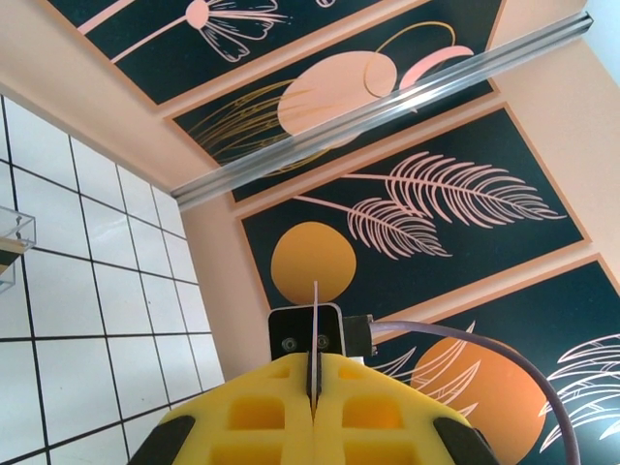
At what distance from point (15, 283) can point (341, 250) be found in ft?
1.832

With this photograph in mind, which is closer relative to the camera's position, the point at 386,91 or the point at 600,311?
the point at 600,311

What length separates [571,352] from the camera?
67.1 cm

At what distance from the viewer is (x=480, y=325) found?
71.2cm

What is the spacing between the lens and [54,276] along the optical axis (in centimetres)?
42.2

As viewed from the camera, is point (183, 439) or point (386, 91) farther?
point (386, 91)

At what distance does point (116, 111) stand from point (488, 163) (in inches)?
27.28

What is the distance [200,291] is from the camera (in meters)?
0.769

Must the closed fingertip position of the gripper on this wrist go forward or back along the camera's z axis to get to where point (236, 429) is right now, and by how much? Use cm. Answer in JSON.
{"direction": "back", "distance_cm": 2.5}

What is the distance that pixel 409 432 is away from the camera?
60 millimetres

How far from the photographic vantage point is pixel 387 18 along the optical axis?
616mm

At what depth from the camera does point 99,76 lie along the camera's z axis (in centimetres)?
52.3

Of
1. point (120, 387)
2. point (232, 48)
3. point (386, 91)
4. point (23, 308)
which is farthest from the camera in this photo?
point (386, 91)

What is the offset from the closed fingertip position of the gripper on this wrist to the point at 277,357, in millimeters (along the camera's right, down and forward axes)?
(-19, 35, 120)

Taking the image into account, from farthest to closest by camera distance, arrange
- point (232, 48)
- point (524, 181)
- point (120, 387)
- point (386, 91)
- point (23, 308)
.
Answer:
point (386, 91) → point (524, 181) → point (232, 48) → point (120, 387) → point (23, 308)

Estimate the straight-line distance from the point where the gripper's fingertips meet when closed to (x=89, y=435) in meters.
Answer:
0.405

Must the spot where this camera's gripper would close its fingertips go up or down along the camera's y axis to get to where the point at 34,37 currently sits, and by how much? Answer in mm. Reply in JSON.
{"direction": "up", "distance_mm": 264}

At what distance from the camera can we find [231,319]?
804mm

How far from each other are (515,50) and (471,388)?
0.682 meters

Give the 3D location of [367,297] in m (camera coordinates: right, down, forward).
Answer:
(0.119, 0.126, 0.767)

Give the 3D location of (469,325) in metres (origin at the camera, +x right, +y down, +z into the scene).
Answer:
(0.303, 0.169, 0.716)

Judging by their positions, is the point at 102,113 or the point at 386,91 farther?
the point at 386,91

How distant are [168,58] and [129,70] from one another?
0.184 feet

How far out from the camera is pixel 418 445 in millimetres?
58

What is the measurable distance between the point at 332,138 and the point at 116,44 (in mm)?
471

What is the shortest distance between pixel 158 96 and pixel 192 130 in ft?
0.358

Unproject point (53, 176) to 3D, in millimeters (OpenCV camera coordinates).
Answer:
(-324, -74, 483)
